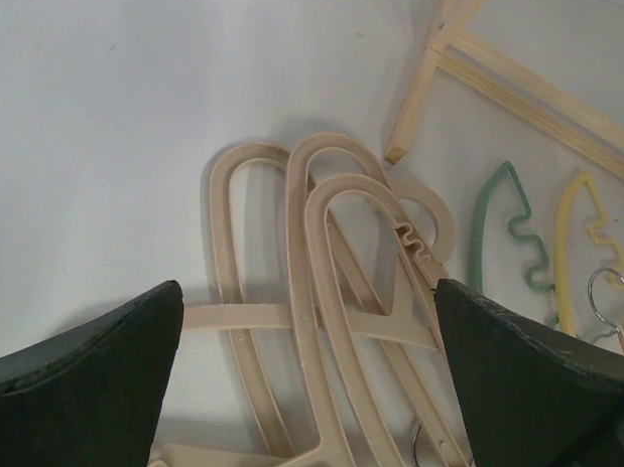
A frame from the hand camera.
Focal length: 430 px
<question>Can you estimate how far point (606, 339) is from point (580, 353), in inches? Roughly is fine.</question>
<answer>15 in</answer>
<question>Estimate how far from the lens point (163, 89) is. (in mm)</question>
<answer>327 mm</answer>
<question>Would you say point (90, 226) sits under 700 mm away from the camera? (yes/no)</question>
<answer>yes</answer>
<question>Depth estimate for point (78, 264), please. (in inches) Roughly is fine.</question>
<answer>11 in</answer>
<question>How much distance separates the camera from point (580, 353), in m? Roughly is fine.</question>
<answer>0.08 m</answer>
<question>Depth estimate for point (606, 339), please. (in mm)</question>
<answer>389 mm</answer>
